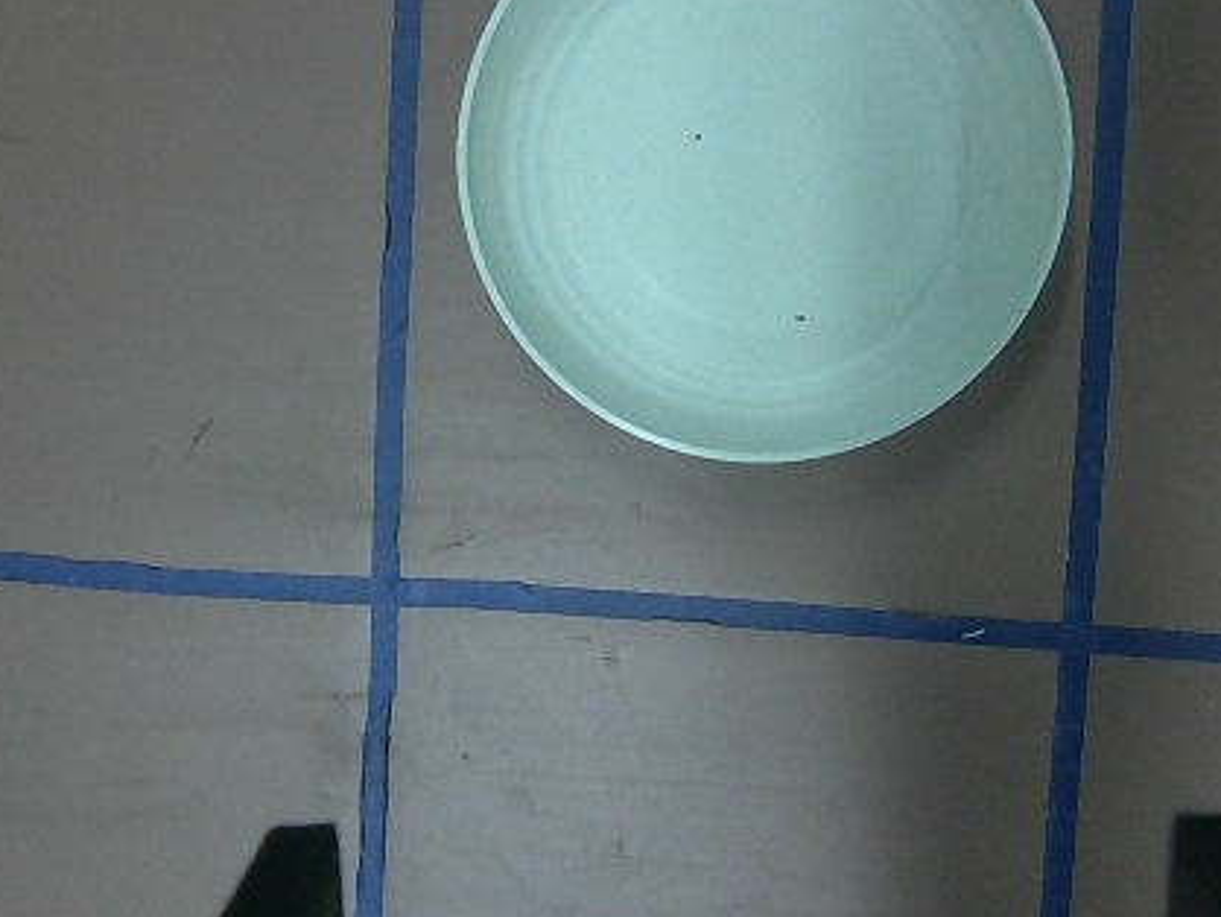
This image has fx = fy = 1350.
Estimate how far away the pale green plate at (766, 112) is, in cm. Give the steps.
Physical size ≈ 19.9 cm
Edge pixels: (460, 154), (1070, 154)
Size in the image = 1070 − 460 = 610 px
Depth = focal length × physical size ÷ size in the image = 1350 × 19.9 ÷ 610 = 44.0 cm
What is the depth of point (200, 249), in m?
0.481
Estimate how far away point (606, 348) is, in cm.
46.3
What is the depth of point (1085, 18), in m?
0.454
